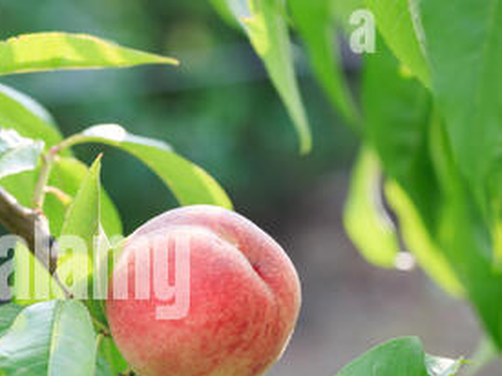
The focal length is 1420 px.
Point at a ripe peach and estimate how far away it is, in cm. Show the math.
Pixel: (201, 300)
Edges: (106, 309), (298, 289)
Apparent span = sqrt((298 - 106)**2 + (309 - 289)**2) = 193 px
Physical span ~ 6.9 cm
Depth = focal length * physical span / apparent span = 1420 * 6.9 / 193 = 50.8 cm
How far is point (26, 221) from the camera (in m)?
0.555
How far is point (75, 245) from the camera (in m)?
0.491
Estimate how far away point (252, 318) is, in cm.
51.5
